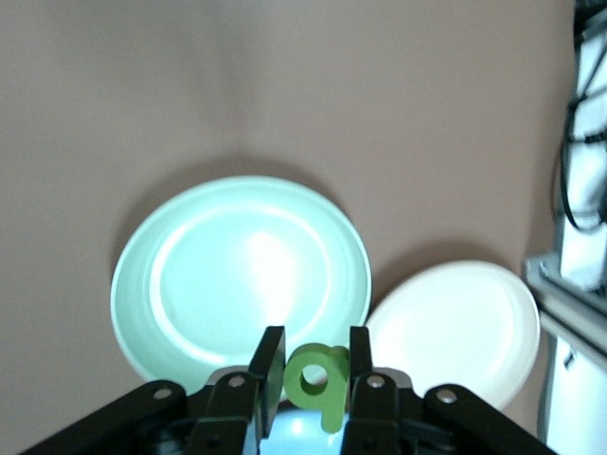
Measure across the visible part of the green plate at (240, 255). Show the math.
Actual size ≈ 19.1 cm
Edges: (111, 314), (359, 238)
Apparent size = √((359 - 111)² + (314 - 238)²) = 259 px
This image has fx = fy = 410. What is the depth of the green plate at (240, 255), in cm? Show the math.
Distance = focal length × actual size / apparent size = 410 × 19.1 / 259 = 30.2 cm
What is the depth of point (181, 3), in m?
0.273
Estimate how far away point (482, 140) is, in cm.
36.7
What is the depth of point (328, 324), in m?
0.364
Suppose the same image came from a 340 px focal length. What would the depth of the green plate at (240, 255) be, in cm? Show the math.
Distance = focal length × actual size / apparent size = 340 × 19.1 / 259 = 25.1 cm
